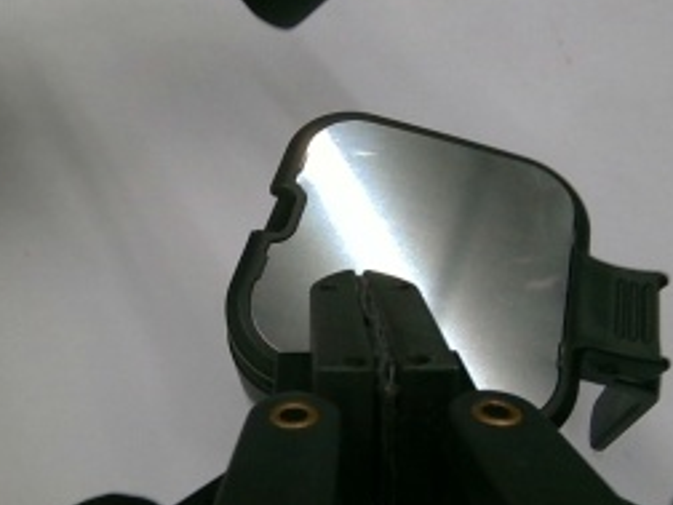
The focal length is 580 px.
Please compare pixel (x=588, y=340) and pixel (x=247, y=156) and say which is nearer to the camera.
The nearer one is pixel (x=588, y=340).
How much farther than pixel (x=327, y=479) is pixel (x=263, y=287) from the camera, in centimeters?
Roughly 5.3 cm.
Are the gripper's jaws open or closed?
The jaws are closed, or very nearly so.
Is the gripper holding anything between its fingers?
No, nothing can be seen held between its fingers.
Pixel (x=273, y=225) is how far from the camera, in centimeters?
12.4 cm.
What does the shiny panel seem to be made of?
It seems to be made of smooth, silvery metal.
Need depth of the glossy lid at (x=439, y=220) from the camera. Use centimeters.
That's 12.1 cm.
